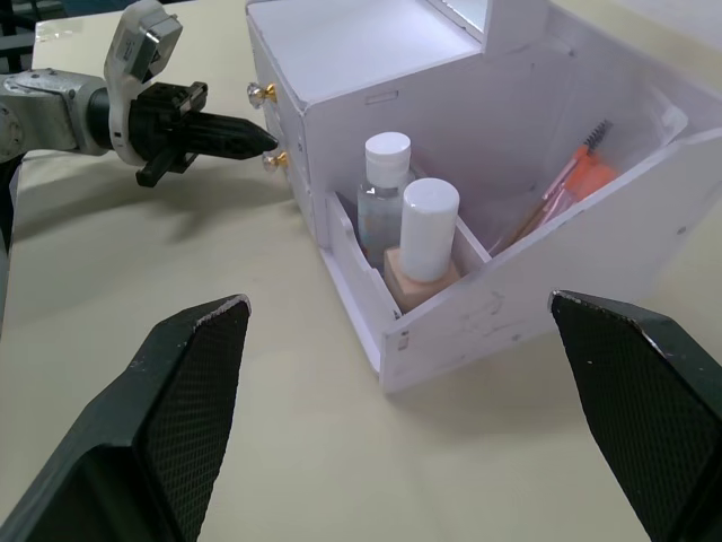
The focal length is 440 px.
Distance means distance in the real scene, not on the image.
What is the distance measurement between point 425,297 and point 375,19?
0.223m

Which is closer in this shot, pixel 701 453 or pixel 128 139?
pixel 701 453

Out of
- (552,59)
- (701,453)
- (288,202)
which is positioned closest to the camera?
(701,453)

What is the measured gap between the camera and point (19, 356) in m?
0.281

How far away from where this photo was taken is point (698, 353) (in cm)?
6.9

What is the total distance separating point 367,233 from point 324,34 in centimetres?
15.1

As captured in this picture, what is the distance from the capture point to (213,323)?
0.079 meters

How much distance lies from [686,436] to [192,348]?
7.4 centimetres

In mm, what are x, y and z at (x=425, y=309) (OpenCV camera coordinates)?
(29, 20, 207)

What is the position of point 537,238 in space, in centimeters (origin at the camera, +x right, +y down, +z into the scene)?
(7.9, -1.3, 20.2)

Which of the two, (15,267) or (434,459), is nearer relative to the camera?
(434,459)

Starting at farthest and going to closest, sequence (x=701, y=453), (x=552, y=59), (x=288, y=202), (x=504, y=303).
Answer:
(x=288, y=202)
(x=552, y=59)
(x=504, y=303)
(x=701, y=453)

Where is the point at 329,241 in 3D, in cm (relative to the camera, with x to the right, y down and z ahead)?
(-2.4, -1.8, 31.4)

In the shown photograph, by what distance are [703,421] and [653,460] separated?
1.3 cm

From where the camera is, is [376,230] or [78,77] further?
[78,77]

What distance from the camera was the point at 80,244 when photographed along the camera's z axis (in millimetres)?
346

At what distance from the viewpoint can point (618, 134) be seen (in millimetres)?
270

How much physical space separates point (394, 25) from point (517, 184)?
0.149m

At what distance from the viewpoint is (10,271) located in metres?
0.329

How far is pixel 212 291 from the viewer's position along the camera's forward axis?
315mm

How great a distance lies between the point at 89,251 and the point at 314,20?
0.804 feet

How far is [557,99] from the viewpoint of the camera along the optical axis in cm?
31.5

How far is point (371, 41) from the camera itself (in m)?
0.300
